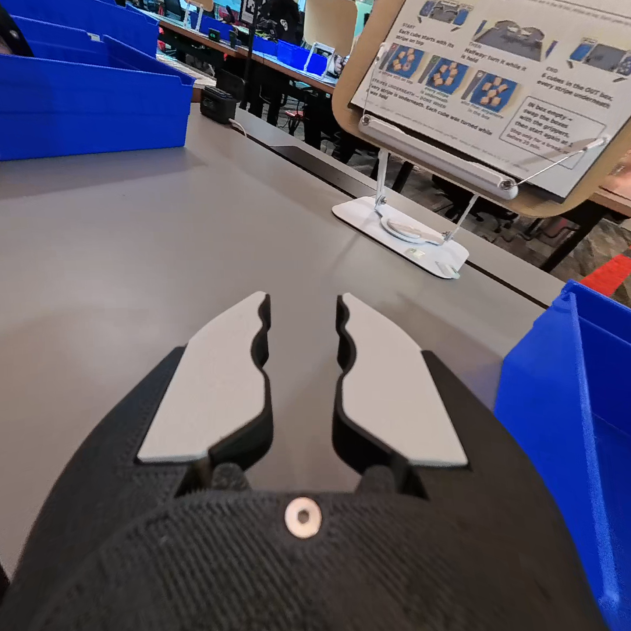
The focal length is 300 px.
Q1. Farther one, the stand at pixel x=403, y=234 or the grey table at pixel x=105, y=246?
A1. From the camera's viewpoint, the farther of the stand at pixel x=403, y=234 and the grey table at pixel x=105, y=246 is the stand.

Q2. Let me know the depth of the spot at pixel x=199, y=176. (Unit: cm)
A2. The spot at pixel x=199, y=176 appears at a camera distance of 44.6 centimetres.

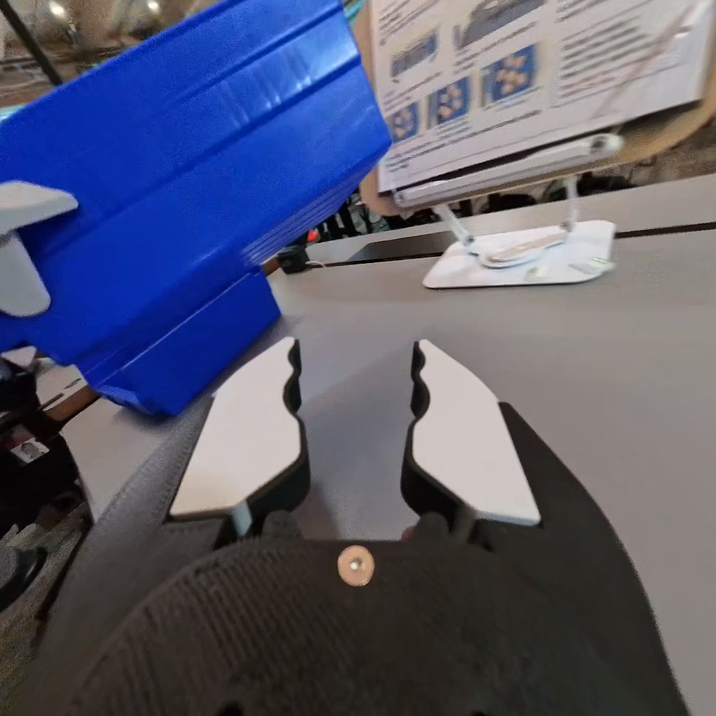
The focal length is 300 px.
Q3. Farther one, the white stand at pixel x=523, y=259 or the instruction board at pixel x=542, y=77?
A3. From the camera's viewpoint, the farther of the white stand at pixel x=523, y=259 and the instruction board at pixel x=542, y=77 is the white stand.

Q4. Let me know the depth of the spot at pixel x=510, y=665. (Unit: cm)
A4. The spot at pixel x=510, y=665 appears at a camera distance of 4.1 centimetres.

